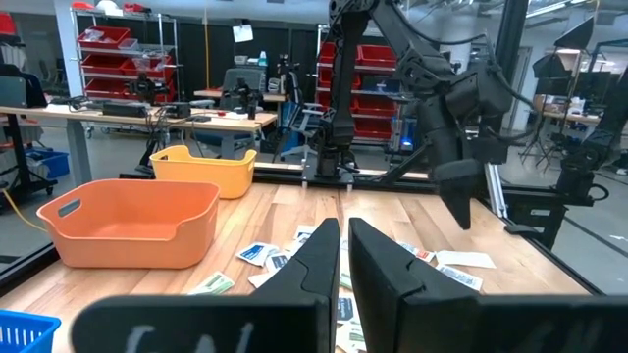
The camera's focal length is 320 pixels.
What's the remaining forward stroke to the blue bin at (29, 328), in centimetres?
10.0 centimetres
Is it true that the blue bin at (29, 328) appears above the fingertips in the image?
No
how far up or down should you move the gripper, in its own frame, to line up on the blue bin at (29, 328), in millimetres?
Down: 144 millimetres
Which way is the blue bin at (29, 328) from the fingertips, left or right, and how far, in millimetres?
Left: 241 millimetres
